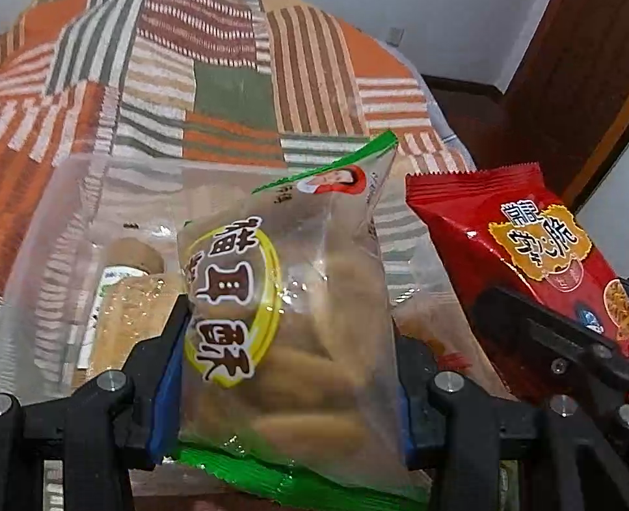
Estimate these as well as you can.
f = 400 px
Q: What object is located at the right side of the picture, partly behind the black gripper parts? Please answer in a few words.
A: A red snack packet
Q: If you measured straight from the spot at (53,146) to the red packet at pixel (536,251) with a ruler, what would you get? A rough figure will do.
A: 38 centimetres
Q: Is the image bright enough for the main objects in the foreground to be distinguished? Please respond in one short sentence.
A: Yes, the lighting is sufficient to distinguish the main foreground objects clearly.
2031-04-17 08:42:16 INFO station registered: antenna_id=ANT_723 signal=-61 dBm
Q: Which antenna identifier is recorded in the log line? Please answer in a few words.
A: ANT_723
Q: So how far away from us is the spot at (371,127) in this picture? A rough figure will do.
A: 51 centimetres
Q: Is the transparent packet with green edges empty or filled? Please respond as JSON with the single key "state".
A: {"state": "filled"}
